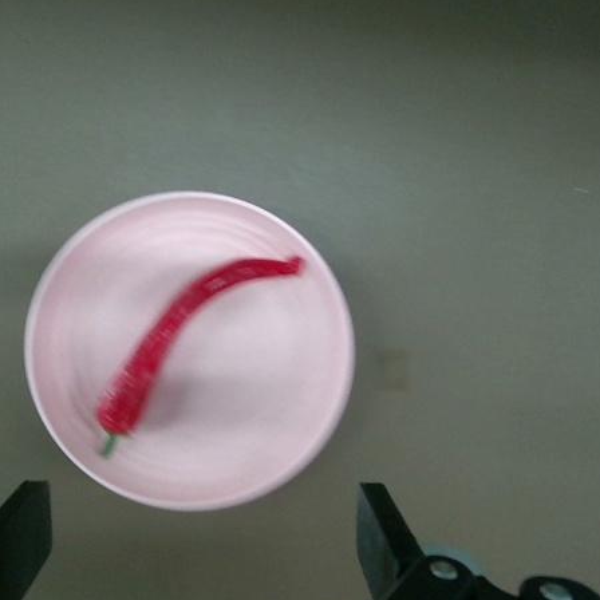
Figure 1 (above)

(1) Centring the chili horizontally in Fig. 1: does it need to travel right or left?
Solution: right
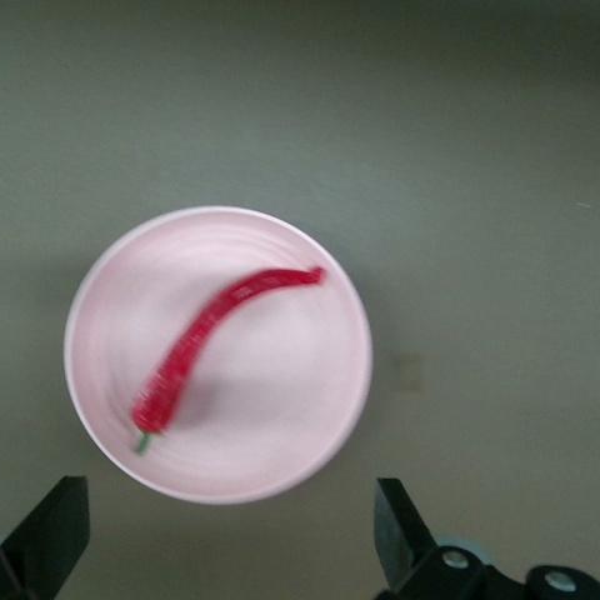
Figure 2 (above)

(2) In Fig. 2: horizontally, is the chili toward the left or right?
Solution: left
